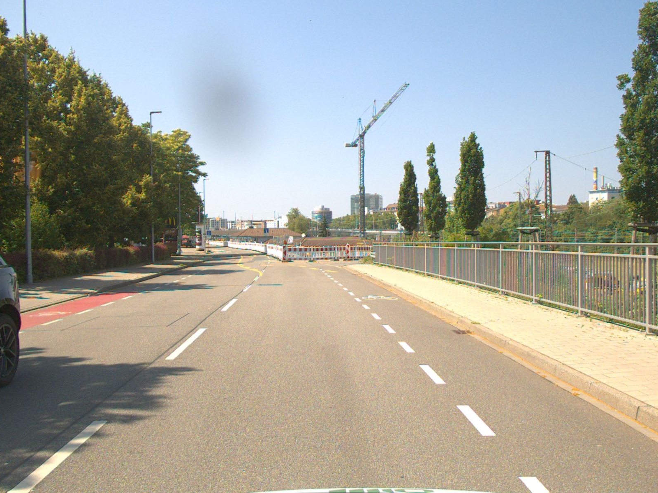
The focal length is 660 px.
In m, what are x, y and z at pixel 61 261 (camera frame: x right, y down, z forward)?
(-10.72, 0.58, 26.93)

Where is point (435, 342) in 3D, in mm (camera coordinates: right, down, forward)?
(1679, 1432, 10399)

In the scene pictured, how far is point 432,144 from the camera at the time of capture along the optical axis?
3410 centimetres

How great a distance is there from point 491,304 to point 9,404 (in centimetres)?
1056

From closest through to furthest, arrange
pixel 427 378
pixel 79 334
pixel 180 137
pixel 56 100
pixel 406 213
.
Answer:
pixel 427 378 → pixel 79 334 → pixel 56 100 → pixel 406 213 → pixel 180 137

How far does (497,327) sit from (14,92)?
1846cm

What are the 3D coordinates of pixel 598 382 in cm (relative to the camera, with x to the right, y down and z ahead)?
(280, 135, 685)

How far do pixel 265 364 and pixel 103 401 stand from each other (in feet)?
7.95

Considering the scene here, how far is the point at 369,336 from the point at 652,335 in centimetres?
428

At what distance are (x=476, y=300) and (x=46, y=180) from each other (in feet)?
79.5

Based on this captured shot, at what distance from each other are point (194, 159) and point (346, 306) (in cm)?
6391

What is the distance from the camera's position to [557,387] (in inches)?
280

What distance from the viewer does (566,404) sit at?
6.33 metres

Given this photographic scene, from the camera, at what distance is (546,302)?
15.6 m

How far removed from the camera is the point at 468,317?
500 inches

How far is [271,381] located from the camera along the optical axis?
7373 millimetres

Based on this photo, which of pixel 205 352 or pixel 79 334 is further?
pixel 79 334

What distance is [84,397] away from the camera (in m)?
6.66

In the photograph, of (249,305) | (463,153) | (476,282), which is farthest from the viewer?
(463,153)

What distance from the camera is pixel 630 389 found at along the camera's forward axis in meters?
6.44

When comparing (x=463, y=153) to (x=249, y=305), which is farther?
(x=463, y=153)

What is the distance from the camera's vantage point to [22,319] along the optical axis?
7549 millimetres
